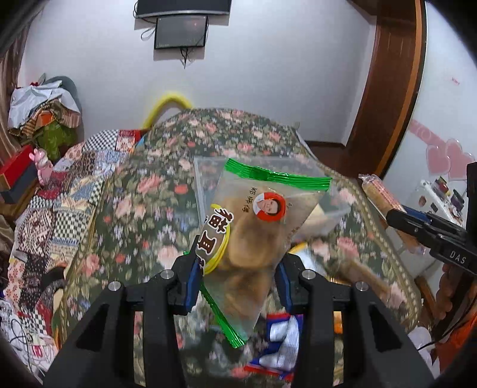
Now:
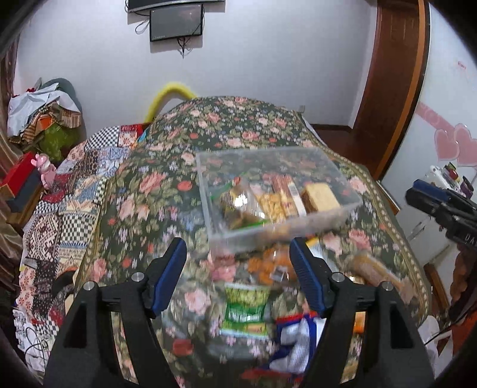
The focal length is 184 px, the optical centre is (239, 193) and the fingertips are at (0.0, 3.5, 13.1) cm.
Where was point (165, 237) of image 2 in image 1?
[160, 235]
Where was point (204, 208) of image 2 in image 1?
[199, 210]
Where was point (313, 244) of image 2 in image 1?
[301, 249]
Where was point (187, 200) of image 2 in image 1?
[183, 202]
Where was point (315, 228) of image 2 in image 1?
[303, 234]
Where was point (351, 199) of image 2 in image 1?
[339, 209]
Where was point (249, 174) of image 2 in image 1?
[243, 181]
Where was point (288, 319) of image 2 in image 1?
[277, 317]
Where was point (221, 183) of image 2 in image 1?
[216, 188]
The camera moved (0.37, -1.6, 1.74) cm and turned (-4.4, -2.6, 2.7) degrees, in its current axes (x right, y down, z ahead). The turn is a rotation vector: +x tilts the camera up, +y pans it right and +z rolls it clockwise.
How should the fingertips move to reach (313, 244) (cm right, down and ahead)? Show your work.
Match in image 1: (301, 249)
Lens distortion: too large to triangulate
Depth: about 26.1 cm
Right of the camera: about 11.6 cm
Down from the camera: about 8.0 cm
From the fingertips = (right, down, depth) - fingertips = (11.6, 8.0, 26.1) - (0.0, 3.5, 13.1) = (11.6, 4.5, 13.0) cm
Would the fingertips close on that exact spot? no
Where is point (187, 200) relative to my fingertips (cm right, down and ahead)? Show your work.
Match in image 1: (183, 202)
Lens distortion: too large to triangulate
Depth: about 32.2 cm
Right of the camera: about -9.3 cm
Down from the camera: about 1.3 cm
From the fingertips = (right, down, depth) - fingertips = (-9.3, 1.3, 32.2) - (0.0, 3.5, 13.1) = (-9.3, -2.2, 19.1) cm
Would the fingertips close on that exact spot? no
